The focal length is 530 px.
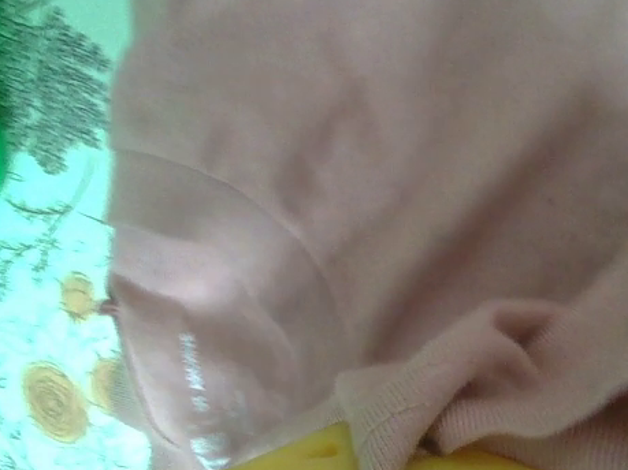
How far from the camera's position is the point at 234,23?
0.522ft

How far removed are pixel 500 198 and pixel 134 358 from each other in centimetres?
12.5

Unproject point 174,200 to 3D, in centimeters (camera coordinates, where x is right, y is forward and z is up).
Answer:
(-4.2, 16.7, 1.0)

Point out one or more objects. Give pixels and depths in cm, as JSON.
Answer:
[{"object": "shirt", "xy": [374, 127], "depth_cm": 14.7}]

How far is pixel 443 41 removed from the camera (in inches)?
5.29

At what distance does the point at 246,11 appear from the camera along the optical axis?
158 mm

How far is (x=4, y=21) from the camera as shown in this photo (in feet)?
0.672

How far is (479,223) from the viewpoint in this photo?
5.45 inches

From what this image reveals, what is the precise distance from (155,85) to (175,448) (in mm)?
117

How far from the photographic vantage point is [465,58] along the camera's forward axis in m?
0.133

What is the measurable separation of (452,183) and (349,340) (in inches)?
2.27

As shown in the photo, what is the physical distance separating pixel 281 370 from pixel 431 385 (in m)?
0.104

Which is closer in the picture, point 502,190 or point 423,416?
point 423,416

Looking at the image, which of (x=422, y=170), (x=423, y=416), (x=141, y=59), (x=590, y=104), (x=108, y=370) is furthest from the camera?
(x=108, y=370)

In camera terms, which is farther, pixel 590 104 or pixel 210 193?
pixel 210 193

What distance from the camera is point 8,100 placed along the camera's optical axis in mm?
212

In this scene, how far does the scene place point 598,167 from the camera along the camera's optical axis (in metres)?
0.123

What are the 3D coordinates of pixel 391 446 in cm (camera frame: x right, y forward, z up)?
(1.1, 7.1, -2.9)
